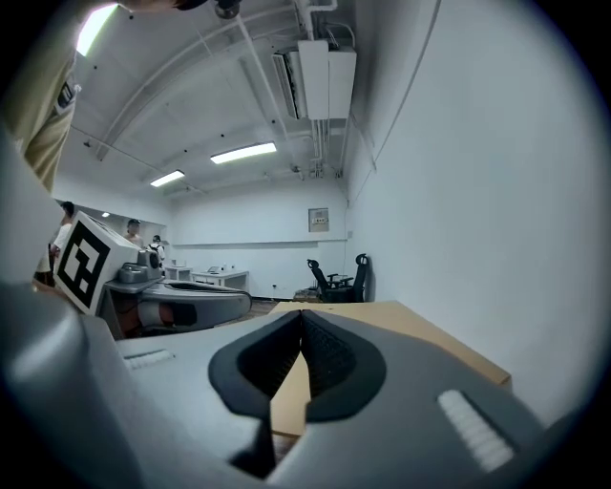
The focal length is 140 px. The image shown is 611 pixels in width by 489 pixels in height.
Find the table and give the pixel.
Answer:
[431, 339]

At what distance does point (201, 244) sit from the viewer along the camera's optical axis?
3694 mm

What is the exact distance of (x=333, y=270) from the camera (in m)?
3.027

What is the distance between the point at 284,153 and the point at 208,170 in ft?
6.391

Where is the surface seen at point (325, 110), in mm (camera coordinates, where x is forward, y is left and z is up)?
(1330, -257, 1505)

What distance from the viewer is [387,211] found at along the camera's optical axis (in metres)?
1.209

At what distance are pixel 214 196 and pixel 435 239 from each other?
4.557m

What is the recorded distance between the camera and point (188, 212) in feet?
12.319

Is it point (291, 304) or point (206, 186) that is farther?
point (206, 186)

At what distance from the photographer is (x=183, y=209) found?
12.473 feet

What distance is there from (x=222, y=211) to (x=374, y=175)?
11.849ft

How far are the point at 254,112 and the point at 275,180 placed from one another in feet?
5.614

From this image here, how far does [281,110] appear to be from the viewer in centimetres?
169.9

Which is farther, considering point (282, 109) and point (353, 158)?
point (353, 158)

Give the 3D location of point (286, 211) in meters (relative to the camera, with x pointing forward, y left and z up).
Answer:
(3.268, 0.366, 0.662)

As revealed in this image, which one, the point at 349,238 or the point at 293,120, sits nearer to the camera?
the point at 293,120

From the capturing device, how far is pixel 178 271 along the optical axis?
10.640ft

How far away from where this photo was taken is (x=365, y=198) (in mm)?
1835
